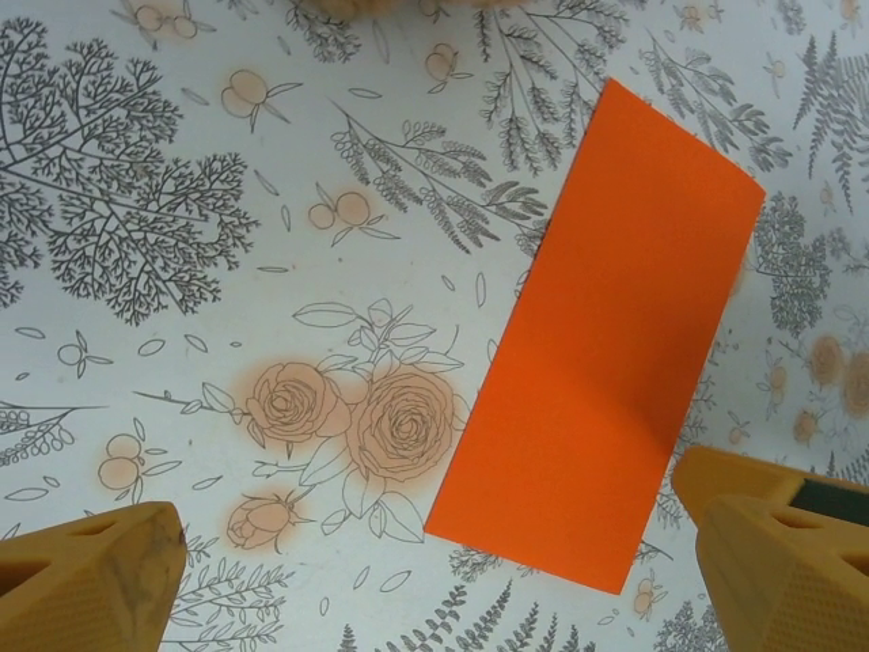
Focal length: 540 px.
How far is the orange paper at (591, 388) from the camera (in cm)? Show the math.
Physical span ≈ 20.1 cm
Edge pixels: (521, 563), (693, 139)
Apparent span = √((693 − 521)² + (563 − 139)²) = 458 px
Depth = focal length × physical span ÷ apparent span = 540 × 20.1 ÷ 458 = 23.7 cm
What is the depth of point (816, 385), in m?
0.295
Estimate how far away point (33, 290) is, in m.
0.143
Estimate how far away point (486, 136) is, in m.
0.198
